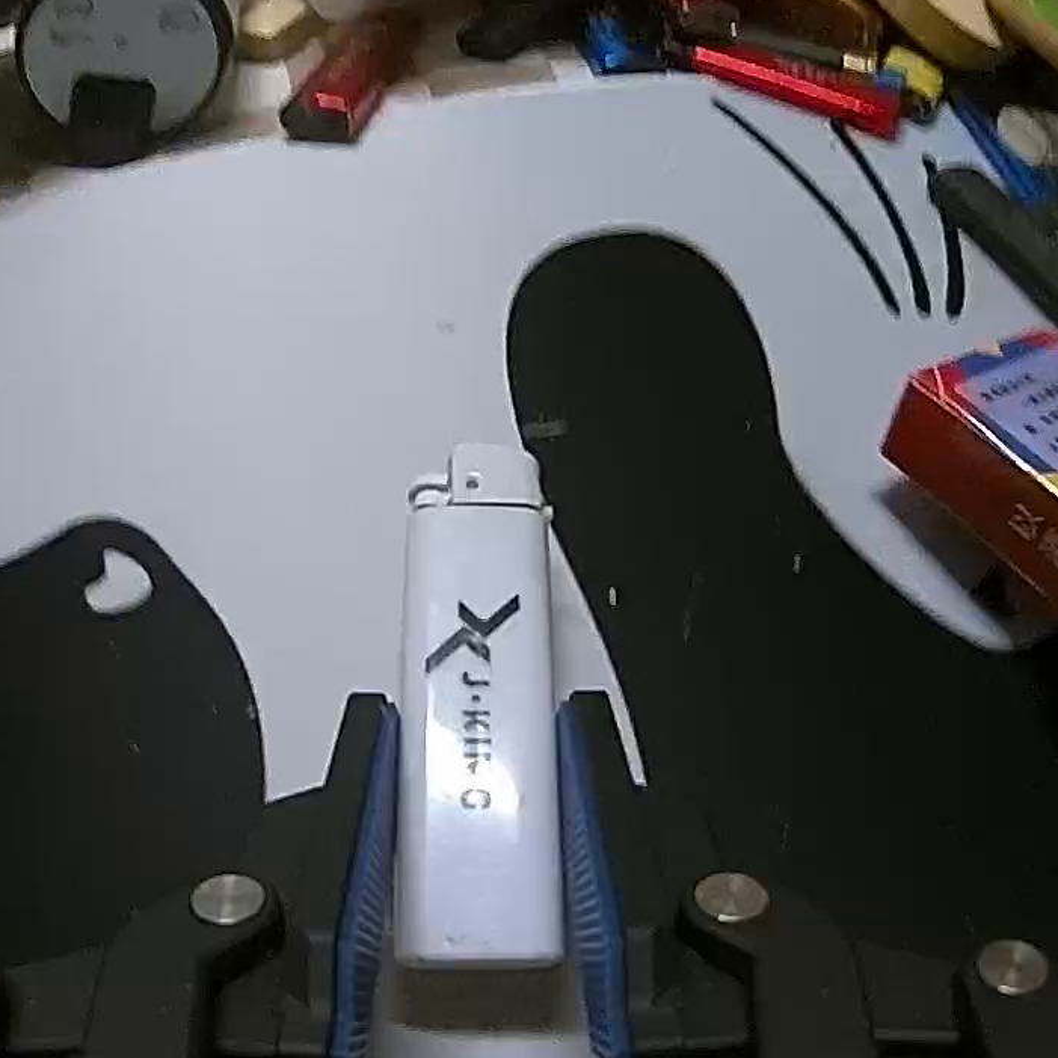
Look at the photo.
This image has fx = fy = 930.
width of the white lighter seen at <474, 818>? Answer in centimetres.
About 2.0 centimetres.
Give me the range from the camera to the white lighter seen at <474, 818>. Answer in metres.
Close to 0.111 metres.
